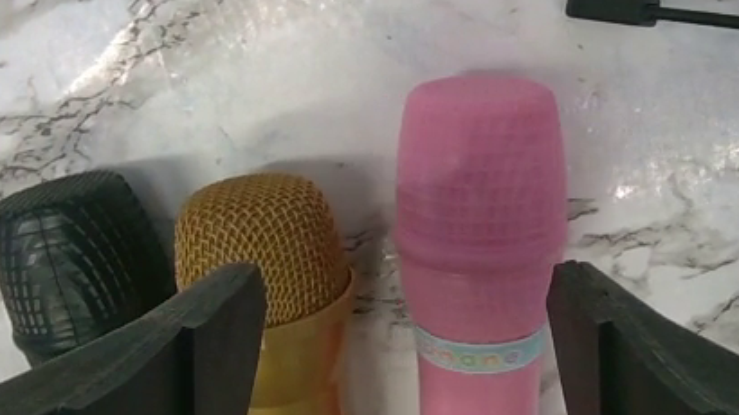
How far should I advance the hand so its fingertips are level with the pink microphone near [480, 202] (cm)? Number only.
=> 2.6
Suppose you drive the end effector forward by 6 centimeters. Would you still come up short of the gold microphone near [273, 221]?
=> nope
Hey, is the hand aimed at the pink microphone near [480, 202] to within about 3 centimeters?
=> yep
Is the gold microphone near [273, 221] found on the right side of the jaws from the camera's view?
=> nope
